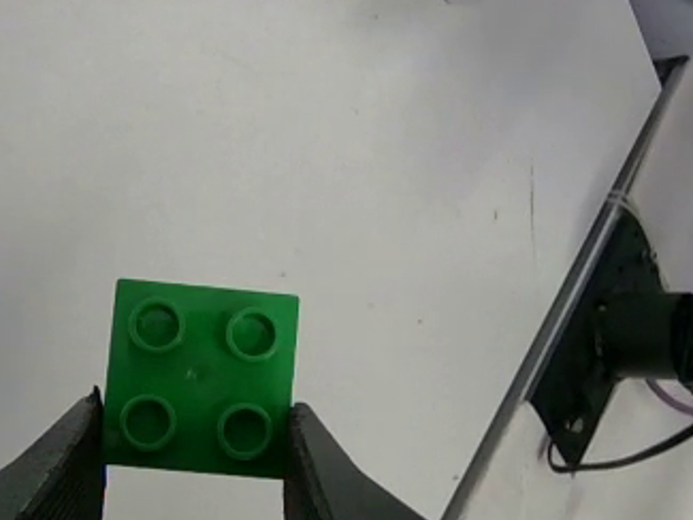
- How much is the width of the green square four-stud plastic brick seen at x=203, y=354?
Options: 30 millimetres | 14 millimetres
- 30 millimetres
